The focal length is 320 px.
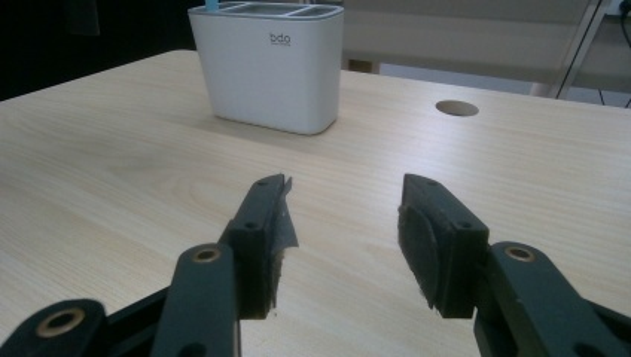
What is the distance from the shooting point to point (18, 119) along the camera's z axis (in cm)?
37.9

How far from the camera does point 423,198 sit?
8.8cm

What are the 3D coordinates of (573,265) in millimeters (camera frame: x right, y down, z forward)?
(157, 53, 194)

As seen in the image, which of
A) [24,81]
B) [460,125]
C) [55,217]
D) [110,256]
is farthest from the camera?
[24,81]

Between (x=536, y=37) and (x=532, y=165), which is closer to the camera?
(x=532, y=165)

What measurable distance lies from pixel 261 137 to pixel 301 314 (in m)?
0.203

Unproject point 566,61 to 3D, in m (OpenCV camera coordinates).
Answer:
(0.998, -0.463, 1.275)

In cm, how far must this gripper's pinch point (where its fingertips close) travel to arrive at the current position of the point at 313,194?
14.3

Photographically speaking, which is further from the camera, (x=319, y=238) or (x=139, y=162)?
(x=139, y=162)

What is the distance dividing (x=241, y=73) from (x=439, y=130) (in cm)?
21.2

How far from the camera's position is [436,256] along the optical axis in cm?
7.7

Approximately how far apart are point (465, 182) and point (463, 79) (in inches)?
72.17

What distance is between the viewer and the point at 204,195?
256mm

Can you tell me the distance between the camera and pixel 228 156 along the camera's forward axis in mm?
303

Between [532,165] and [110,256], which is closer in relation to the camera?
[110,256]

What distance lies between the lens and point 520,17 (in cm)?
126.1

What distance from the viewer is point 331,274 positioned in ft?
0.631

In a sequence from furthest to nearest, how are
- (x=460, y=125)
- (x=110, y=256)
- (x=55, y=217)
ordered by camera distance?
1. (x=460, y=125)
2. (x=55, y=217)
3. (x=110, y=256)

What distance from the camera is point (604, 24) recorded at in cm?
116.5

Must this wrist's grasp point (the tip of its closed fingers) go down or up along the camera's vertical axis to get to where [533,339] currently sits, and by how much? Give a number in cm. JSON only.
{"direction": "down", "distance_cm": 1.8}

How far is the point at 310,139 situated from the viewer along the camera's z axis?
329 millimetres

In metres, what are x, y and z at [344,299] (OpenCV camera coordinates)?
(0.016, 0.067, 0.179)

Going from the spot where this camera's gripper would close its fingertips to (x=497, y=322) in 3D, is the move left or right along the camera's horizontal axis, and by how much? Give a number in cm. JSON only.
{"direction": "right", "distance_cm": 2.8}

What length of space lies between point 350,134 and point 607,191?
218mm

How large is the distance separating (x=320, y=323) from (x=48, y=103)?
463mm

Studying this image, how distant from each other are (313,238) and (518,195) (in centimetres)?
16.5

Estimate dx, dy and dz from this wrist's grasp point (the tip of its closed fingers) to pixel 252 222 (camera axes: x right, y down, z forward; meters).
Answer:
(-0.023, 0.004, -0.037)
